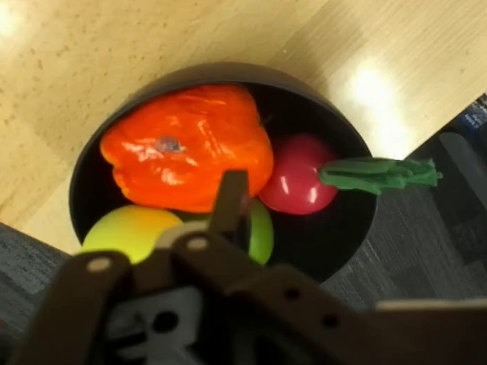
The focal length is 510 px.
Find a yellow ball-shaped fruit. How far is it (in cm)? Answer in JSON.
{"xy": [126, 231], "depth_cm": 25.0}
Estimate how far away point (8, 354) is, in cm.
167.3
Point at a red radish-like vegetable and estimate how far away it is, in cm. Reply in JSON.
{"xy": [295, 193], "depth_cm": 29.3}
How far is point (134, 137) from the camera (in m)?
0.237
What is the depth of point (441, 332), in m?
0.088
